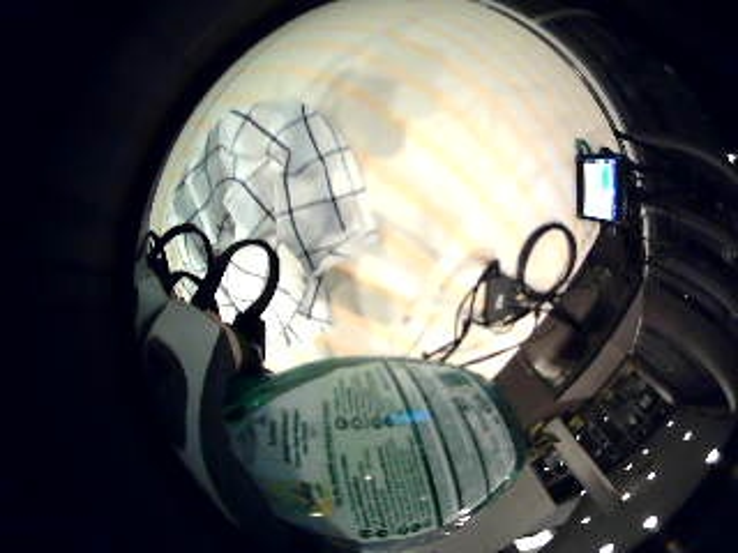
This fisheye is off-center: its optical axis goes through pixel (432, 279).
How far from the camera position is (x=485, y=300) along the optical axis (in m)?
0.299

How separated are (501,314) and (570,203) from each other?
0.827 feet

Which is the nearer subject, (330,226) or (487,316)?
(330,226)

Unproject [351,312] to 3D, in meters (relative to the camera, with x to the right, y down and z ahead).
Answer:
(-0.116, 0.048, 0.254)

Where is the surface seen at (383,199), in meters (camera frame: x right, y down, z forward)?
(-0.058, -0.095, 0.209)

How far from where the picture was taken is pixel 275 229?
17.7 cm

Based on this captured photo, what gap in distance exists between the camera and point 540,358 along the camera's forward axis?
3.049 feet

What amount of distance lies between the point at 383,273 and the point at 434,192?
123 millimetres

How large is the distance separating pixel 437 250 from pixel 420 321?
114 mm

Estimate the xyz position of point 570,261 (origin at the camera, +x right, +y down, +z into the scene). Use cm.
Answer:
(28.5, -3.6, 32.2)

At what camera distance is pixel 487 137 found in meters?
0.206

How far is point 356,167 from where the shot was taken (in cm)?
18.6

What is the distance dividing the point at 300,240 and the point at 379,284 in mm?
120

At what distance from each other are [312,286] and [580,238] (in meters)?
0.496

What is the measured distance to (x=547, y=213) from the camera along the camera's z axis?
0.274 metres

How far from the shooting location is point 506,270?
291 millimetres

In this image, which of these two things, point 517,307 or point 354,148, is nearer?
point 354,148

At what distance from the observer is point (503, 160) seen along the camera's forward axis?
0.223m

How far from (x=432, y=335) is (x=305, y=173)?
299mm

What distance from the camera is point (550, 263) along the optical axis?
0.316m
